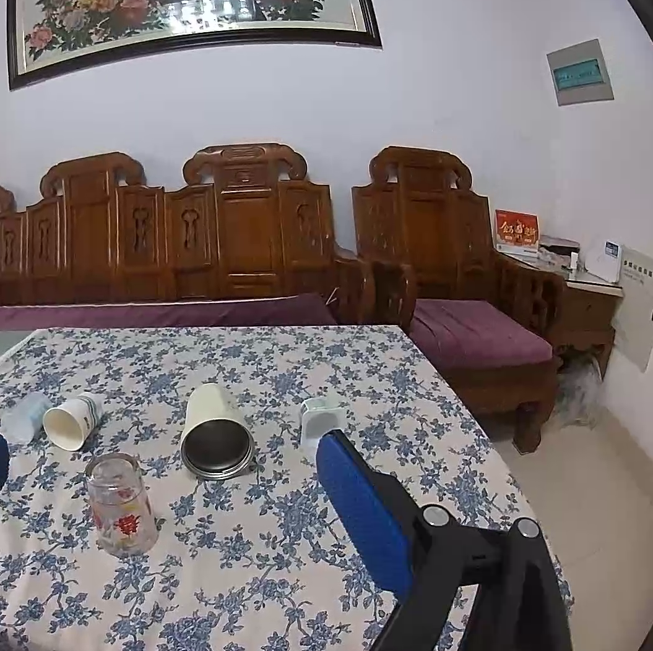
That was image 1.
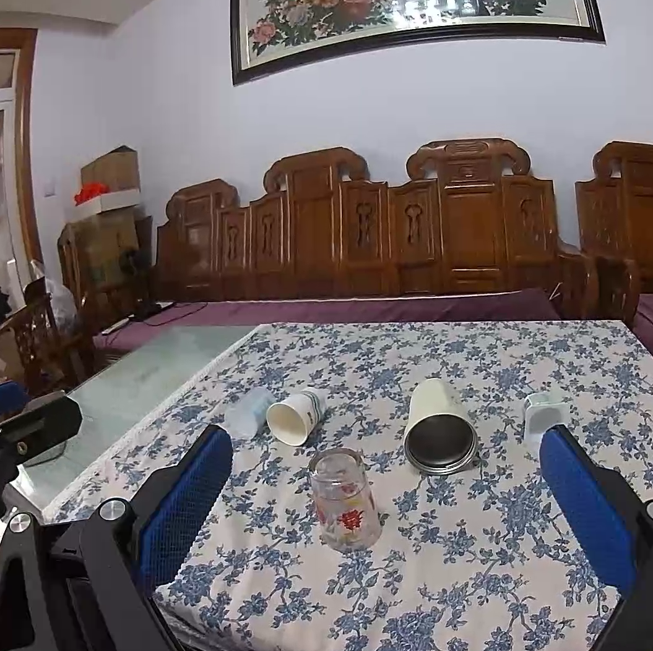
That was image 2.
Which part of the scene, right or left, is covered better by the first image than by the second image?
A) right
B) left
A
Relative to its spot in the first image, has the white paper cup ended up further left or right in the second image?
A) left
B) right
B
